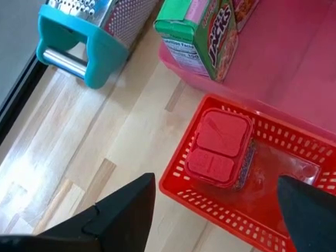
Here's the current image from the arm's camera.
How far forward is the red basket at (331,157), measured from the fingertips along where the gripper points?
11.8 cm

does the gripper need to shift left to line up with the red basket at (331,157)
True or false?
false

